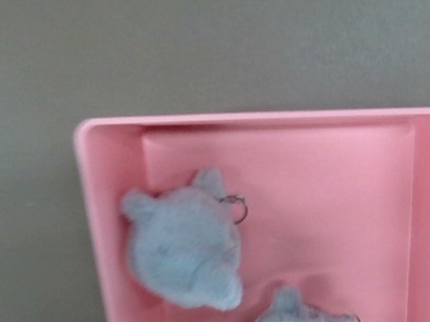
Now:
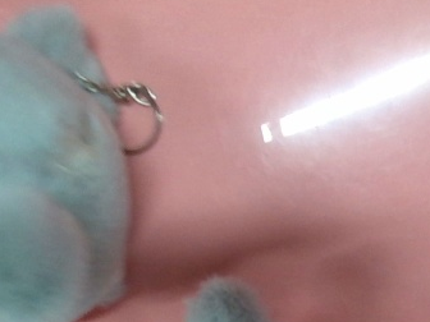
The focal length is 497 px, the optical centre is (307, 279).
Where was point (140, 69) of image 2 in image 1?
[239, 187]
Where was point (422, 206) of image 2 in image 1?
[360, 249]
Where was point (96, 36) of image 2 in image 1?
[222, 172]
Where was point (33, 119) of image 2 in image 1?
[217, 230]
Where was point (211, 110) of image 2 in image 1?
[271, 206]
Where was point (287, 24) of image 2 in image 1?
[306, 172]
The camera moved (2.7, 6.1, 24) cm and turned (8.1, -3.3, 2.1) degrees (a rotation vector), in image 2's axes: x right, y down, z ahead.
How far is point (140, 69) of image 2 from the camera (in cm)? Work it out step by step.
Match in image 1: (239, 187)
Lens distortion: small
With the camera's turn undone = (239, 187) rotated by (-8.1, 3.3, -2.1) degrees = (267, 261)
Shift in y = 261 − 69 = 192 px
Pixels from centre = 261 − 279 = -18 px
Depth = (focal length × move down − pixels from centre × move ahead) / shift = (497 × 6.1 − (-18) × 24) / 192 = (3031.7 − (-432)) / 192 = 3463.7 / 192 = 18.0 cm
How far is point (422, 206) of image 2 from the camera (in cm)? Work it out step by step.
Match in image 1: (360, 249)
Lens distortion: small
With the camera's turn undone = (360, 249) rotated by (-8.1, 3.3, -2.1) degrees = (389, 317)
Shift in y = 317 − 206 = 111 px
Pixels from centre = 317 − 279 = 38 px
Depth = (focal length × move down − pixels from centre × move ahead) / shift = (497 × 6.1 − 38 × 24) / 111 = (3031.7 − 912) / 111 = 2119.7 / 111 = 19.1 cm
